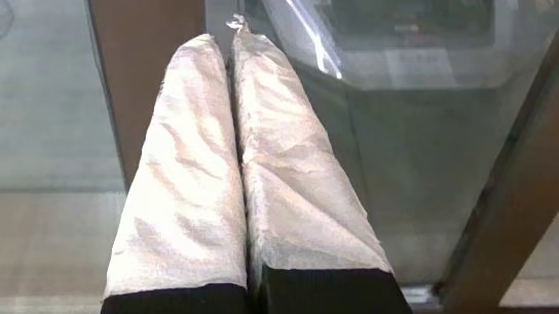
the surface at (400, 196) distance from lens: 0.849 m
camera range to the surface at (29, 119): 0.687 m
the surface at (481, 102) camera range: 0.711 m
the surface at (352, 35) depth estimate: 0.625 m
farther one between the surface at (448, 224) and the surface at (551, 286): the surface at (551, 286)
